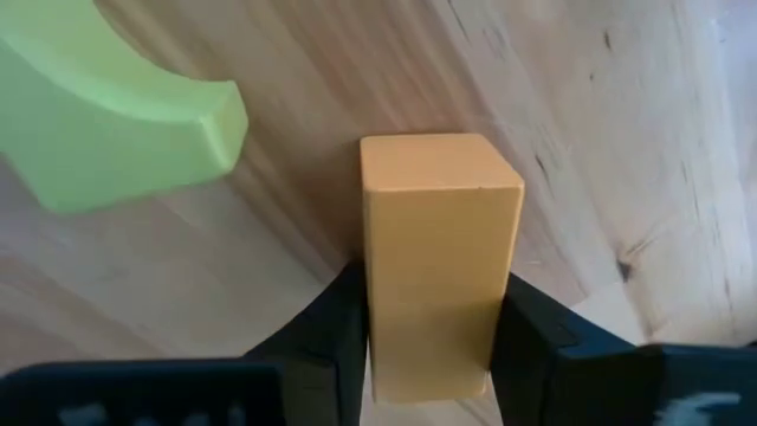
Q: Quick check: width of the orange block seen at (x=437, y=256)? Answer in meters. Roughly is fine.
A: ~0.03 m
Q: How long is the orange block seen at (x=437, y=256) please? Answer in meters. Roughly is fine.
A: ~0.07 m
